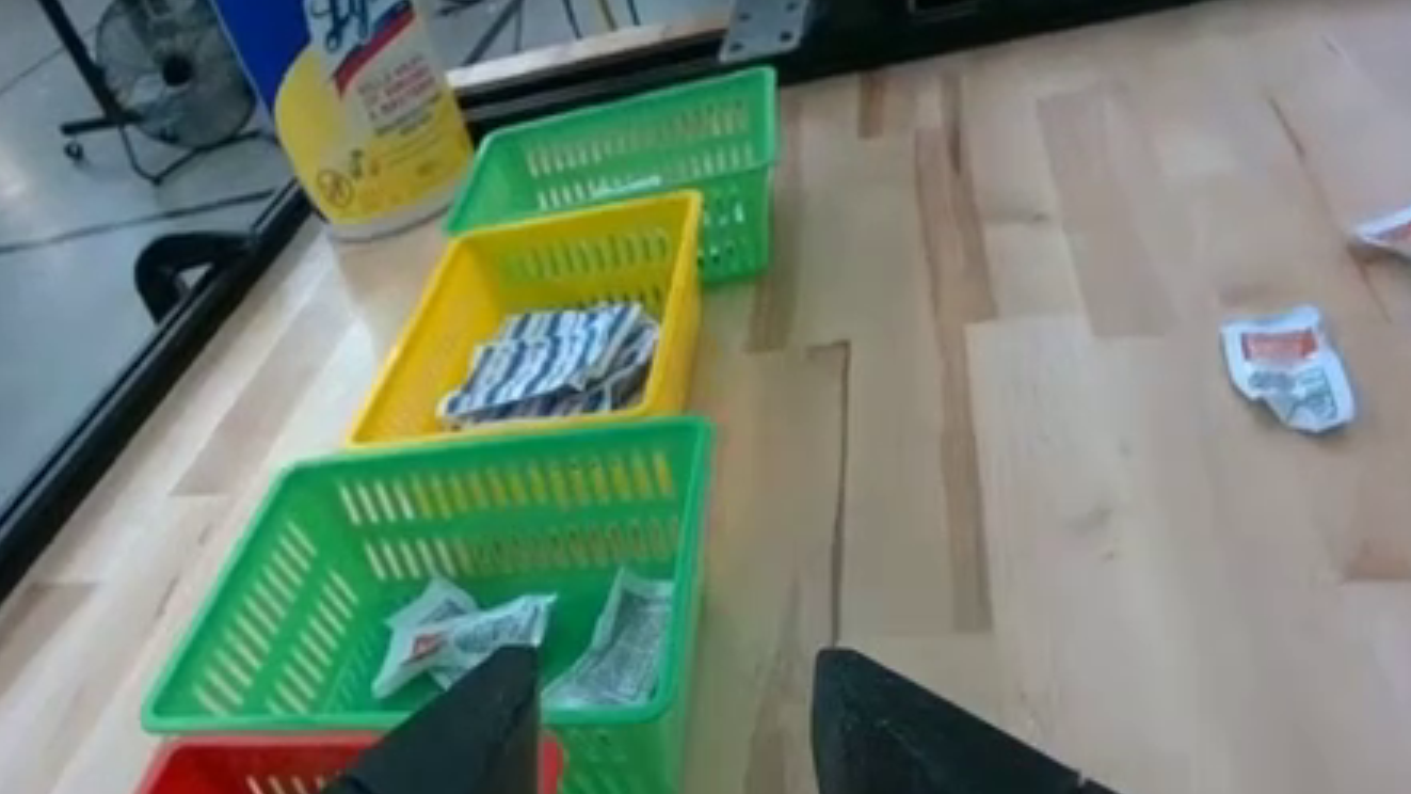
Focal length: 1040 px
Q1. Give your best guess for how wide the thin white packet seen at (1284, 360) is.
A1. About 1.2 inches

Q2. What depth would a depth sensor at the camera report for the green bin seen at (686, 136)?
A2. About 21.1 inches

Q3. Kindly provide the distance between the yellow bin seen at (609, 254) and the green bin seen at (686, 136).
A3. About 4.8 inches

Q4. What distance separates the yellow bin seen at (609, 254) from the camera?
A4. About 17.9 inches

